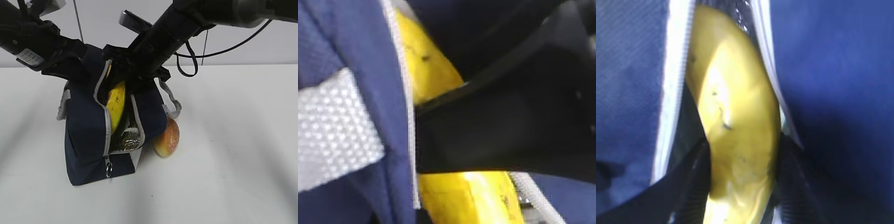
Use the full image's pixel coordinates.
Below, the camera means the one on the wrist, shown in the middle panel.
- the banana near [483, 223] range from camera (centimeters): 14.9
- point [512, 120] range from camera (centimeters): 14.1
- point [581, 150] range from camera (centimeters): 14.1
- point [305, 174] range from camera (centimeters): 10.2
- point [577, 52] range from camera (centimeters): 12.6
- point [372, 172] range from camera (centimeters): 10.1
